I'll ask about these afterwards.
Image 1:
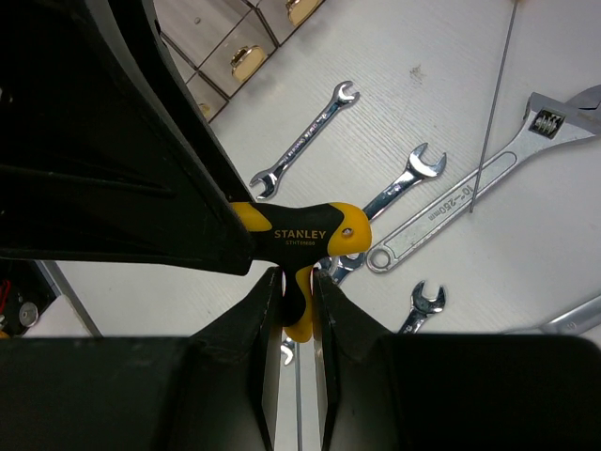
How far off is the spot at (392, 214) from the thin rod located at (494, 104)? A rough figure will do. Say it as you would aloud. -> five inches
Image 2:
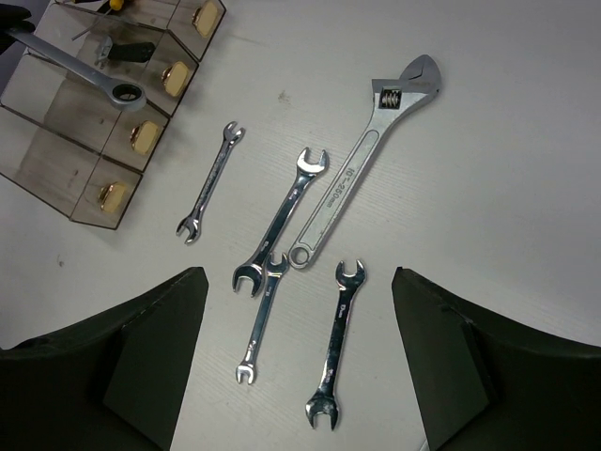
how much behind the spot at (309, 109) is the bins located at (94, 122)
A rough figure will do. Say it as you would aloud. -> four inches
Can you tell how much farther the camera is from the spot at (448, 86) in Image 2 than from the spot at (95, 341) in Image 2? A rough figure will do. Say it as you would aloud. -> eleven inches
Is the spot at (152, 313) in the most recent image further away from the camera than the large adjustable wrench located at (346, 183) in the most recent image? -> no
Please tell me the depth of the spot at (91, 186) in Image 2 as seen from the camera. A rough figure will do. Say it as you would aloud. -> sixteen inches
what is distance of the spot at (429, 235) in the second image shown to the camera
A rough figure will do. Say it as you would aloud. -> thirteen inches
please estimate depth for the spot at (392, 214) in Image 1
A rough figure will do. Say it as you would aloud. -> thirteen inches
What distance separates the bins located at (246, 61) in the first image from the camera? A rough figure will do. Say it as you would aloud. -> fourteen inches
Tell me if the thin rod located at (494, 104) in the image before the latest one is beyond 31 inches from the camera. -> no
